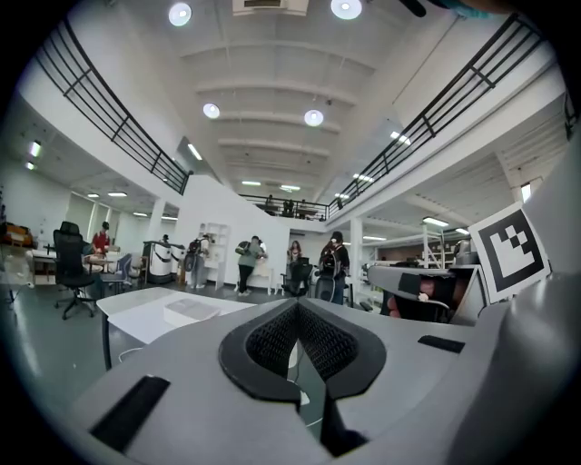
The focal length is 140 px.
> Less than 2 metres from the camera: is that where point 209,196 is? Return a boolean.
False
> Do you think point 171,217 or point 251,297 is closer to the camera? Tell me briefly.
Point 251,297 is closest.
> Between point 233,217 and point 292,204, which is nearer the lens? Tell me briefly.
I'd say point 233,217.
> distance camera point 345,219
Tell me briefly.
4.24 metres or so.
